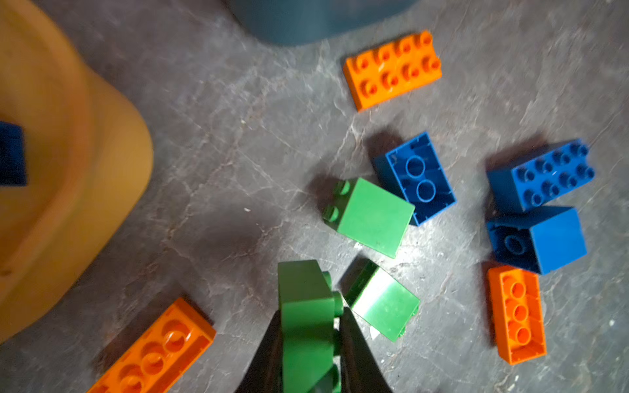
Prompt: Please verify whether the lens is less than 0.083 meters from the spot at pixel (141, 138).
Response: No.

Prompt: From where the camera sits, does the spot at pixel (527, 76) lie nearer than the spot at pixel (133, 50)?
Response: No.

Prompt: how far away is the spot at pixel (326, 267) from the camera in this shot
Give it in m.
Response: 0.154 meters.

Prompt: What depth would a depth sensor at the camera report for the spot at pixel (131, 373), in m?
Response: 0.125 meters.

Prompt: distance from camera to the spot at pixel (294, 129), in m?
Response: 0.150 meters.

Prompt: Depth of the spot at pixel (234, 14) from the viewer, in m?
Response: 0.144 meters.

